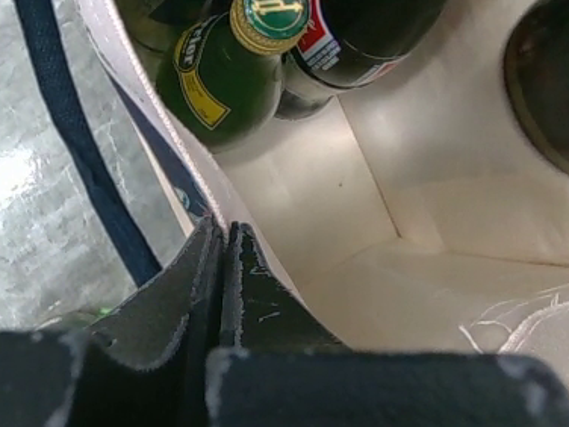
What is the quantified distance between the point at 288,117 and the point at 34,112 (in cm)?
16.3

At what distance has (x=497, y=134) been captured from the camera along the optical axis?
0.290 meters

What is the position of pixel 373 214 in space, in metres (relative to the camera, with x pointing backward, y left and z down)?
(-0.420, -0.062, 0.000)

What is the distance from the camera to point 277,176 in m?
0.400

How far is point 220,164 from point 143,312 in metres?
0.305

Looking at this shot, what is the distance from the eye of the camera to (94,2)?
0.130 m

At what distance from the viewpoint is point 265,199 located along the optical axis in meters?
0.397

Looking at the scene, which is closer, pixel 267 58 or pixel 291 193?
pixel 267 58

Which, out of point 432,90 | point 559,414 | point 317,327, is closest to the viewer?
point 559,414

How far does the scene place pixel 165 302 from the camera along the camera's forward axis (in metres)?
0.092

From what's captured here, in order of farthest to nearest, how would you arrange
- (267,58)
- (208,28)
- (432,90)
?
(432,90) → (208,28) → (267,58)

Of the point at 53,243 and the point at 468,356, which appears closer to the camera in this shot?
the point at 468,356

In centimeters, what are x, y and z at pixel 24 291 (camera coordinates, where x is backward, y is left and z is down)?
(-35.6, 15.8, 4.7)

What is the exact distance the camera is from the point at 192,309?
90 mm

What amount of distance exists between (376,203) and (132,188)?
0.168 meters

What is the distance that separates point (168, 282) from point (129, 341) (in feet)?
0.084

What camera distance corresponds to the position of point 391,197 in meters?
0.412

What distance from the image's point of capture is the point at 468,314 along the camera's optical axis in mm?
233

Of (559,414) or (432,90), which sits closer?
(559,414)

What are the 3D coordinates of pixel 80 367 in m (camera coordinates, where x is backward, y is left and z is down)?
(-0.037, 0.013, 0.009)

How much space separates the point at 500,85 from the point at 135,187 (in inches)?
8.77

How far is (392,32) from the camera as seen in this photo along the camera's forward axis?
243 millimetres

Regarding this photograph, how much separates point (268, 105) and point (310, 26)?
0.142 ft
